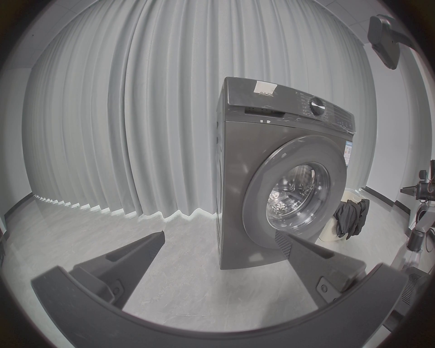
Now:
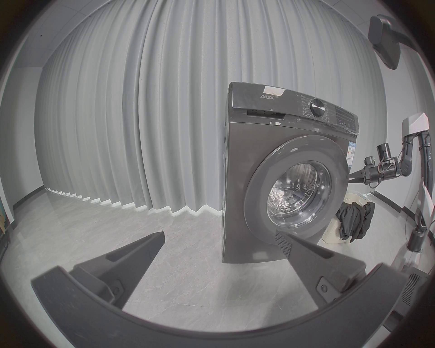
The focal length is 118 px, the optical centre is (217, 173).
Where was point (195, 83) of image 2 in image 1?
[185, 81]
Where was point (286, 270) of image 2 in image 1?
[285, 272]
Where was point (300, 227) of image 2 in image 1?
[300, 229]
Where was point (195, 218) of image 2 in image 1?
[189, 223]
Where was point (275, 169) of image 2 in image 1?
[275, 171]
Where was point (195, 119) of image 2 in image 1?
[185, 119]
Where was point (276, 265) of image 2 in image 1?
[275, 267]
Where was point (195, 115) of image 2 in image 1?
[185, 114]
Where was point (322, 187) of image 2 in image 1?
[319, 187]
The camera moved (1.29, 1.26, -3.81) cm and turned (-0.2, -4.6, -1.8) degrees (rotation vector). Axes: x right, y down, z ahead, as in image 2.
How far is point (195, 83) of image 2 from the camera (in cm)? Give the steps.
Match in image 1: (185, 81)
Lens distortion: too large to triangulate
Depth ~ 70.6 cm
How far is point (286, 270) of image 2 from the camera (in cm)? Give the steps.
Match in image 1: (285, 272)
Lens distortion: too large to triangulate
Depth ~ 50.0 cm
